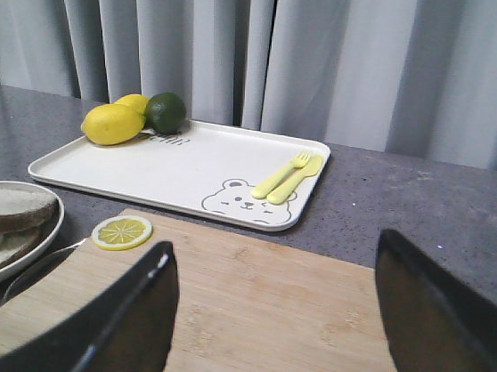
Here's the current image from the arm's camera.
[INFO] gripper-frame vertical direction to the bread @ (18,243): Down
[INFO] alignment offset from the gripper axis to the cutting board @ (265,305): Left: 1.0 cm / down: 18.8 cm
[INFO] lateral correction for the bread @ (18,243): Left
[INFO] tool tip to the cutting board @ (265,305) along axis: 20.8 cm
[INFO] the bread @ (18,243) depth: 43.0 cm
